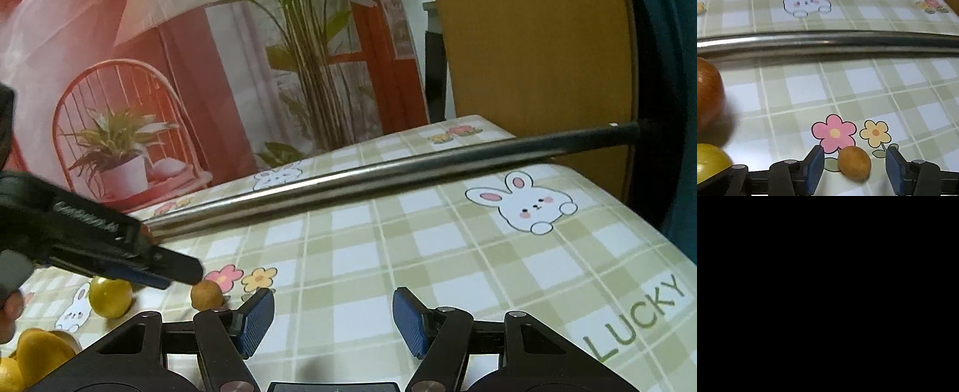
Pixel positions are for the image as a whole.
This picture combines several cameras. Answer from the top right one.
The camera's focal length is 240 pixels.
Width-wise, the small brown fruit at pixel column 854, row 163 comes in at 0.03 m.
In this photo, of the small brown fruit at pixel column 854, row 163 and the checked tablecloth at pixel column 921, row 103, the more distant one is the checked tablecloth.
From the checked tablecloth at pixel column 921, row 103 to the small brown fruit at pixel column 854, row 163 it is 0.12 m.
